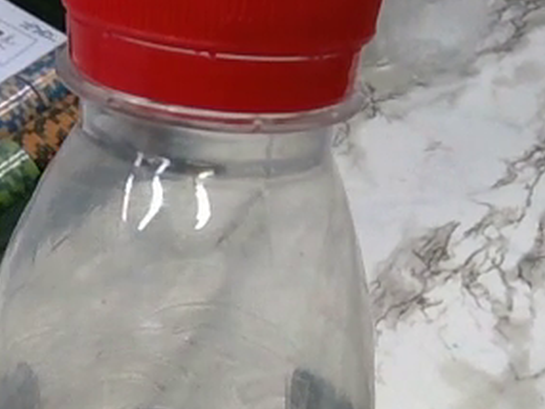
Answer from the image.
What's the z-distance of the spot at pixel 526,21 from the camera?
0.622 m

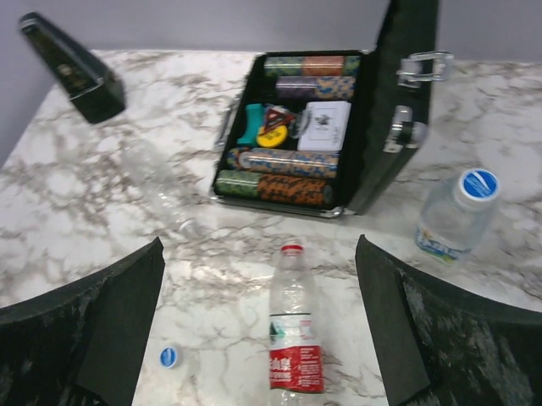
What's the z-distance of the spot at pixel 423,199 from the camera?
0.467 m

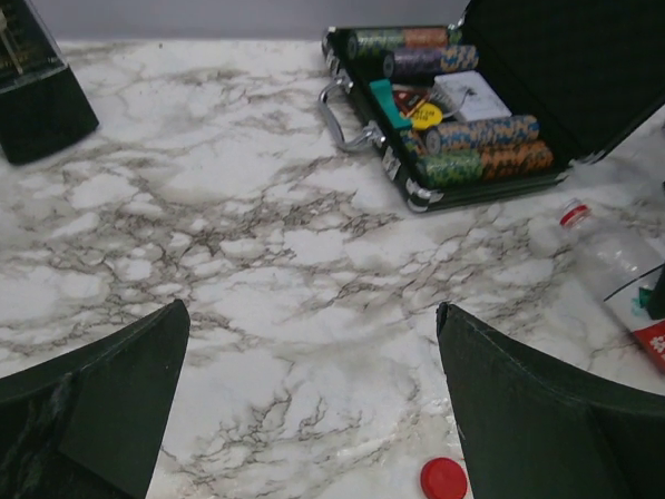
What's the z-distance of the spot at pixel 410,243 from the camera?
0.438 m

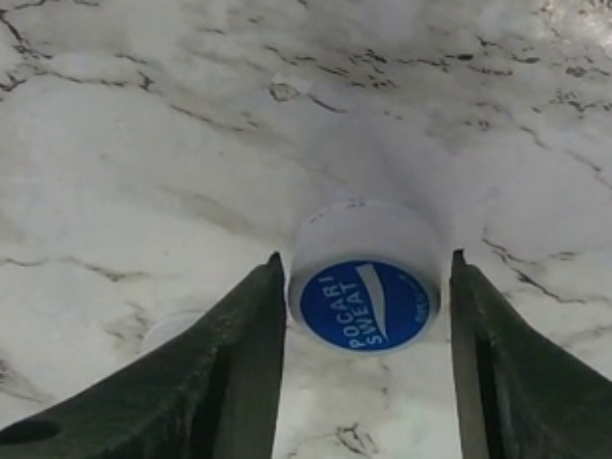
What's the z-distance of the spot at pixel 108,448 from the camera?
0.071 m

